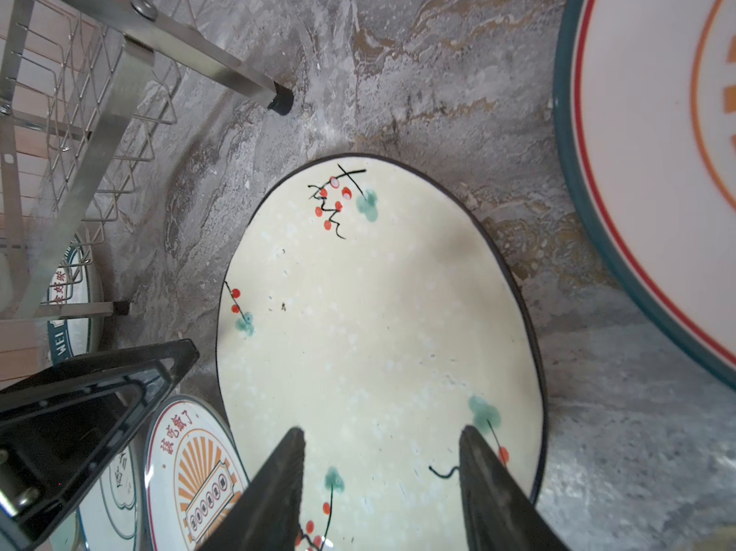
(1) If the end effector should aim straight at the dish rack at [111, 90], what in-plane move is needed?
Options: left: 13.5 cm and up: 9.2 cm | right: 13.5 cm and up: 9.2 cm | left: 13.5 cm and down: 9.2 cm | right: 13.5 cm and down: 9.2 cm
Solution: left: 13.5 cm and up: 9.2 cm
(2) What is the projected distance from the fingertips to the dish rack along the approach direction?
Options: 10.9 cm | 5.8 cm | 20.5 cm
Solution: 10.9 cm
